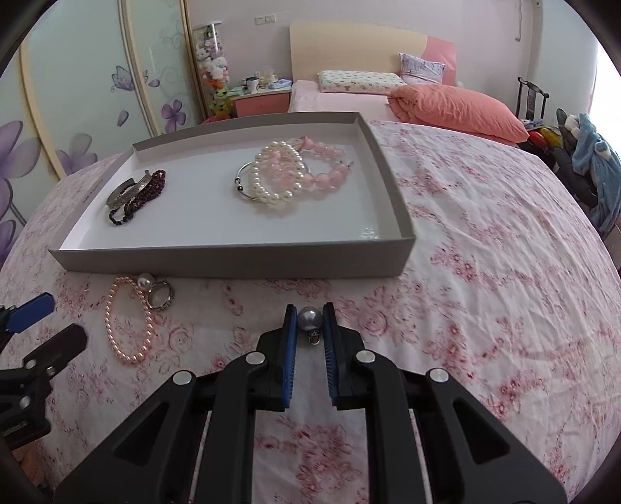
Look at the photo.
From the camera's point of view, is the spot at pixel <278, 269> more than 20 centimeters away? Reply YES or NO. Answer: NO
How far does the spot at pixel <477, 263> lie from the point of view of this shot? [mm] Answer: It's 144 millimeters away.
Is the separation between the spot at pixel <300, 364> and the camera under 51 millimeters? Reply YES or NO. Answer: NO
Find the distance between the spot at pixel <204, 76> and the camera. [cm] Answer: Approximately 147.0 centimeters.
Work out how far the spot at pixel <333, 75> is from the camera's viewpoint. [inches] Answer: That's 56.2 inches.
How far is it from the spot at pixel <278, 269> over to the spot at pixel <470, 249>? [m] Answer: Roughly 0.140 meters.
